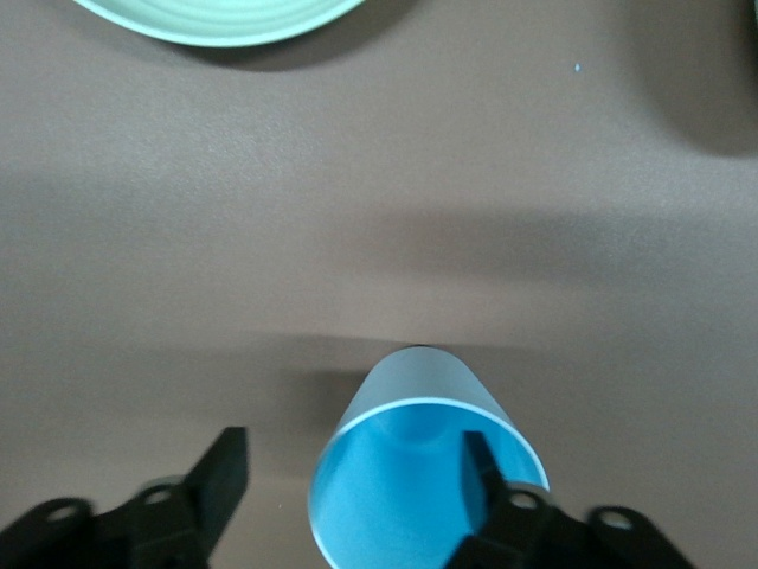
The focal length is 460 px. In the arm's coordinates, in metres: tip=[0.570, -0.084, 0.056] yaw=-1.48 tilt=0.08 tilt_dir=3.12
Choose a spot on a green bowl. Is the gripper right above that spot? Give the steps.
Green bowl: pixel (191, 23)
Spot straight below the gripper: (362, 394)
Error right in the image ≈ -0.063 m
Error up in the image ≈ 0.164 m
Image right, in the arm's axes = (cos(yaw), sin(yaw)) = (cos(-1.48), sin(-1.48)) = (0.091, -0.996)
Image up, in the arm's axes = (-sin(yaw), cos(yaw)) = (0.996, 0.091)
Move = error right × image right + error up × image up = -0.063 × (0.091, -0.996) + 0.164 × (0.996, 0.091) = (0.158, 0.078) m
Target = tip + move = (0.570, -0.084) + (0.158, 0.078) = (0.728, -0.006) m
Distance to move = √(0.158² + 0.078²) = 0.176 m
Lined up (within 0.02 m)? 0.176 ≥ 0.02, so no
